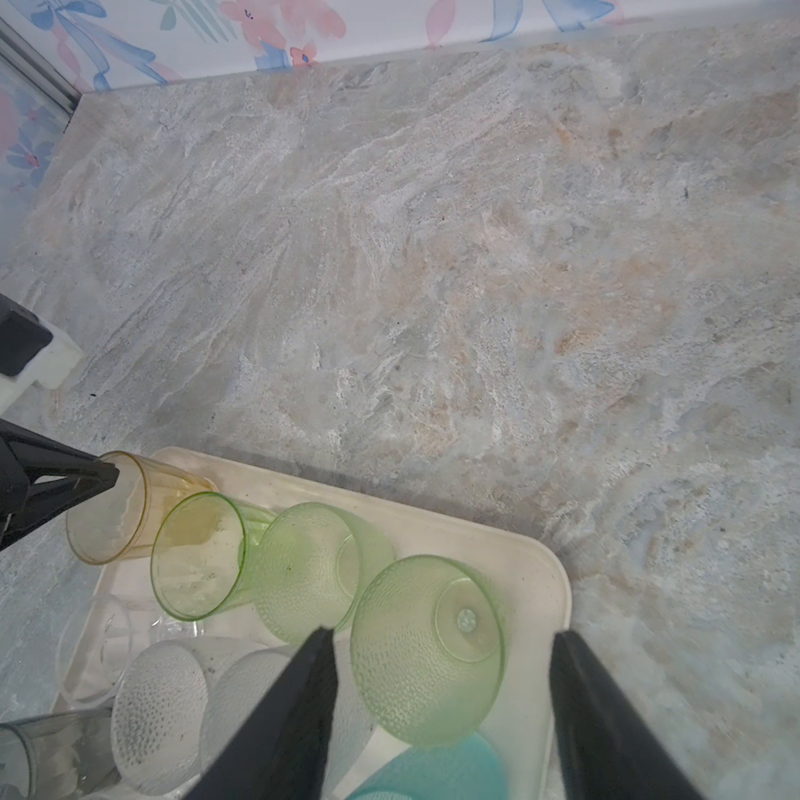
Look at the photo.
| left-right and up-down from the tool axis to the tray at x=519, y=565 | 5 centimeters to the right, then 14 centimeters down |
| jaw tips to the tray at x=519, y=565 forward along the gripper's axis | 16 centimeters |
